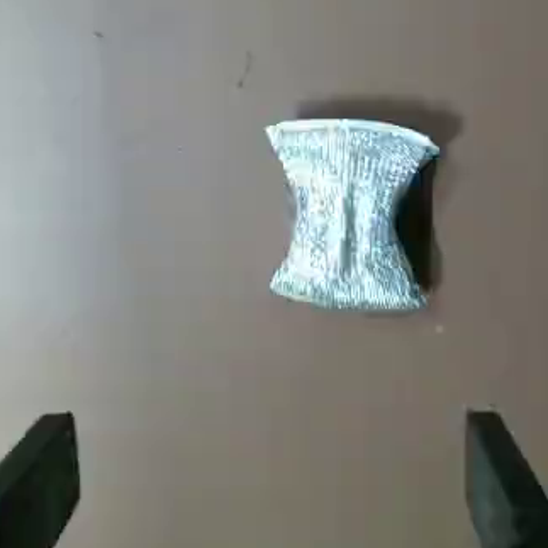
Looking through the camera, the silver cloth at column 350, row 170 is about 357 millimetres away.
The left/right gap between the gripper fingers and the silver cloth measures 28 millimetres right.
For the arm to point straight at the silver cloth, its up/down shift in the gripper's own frame is 41 millimetres up.
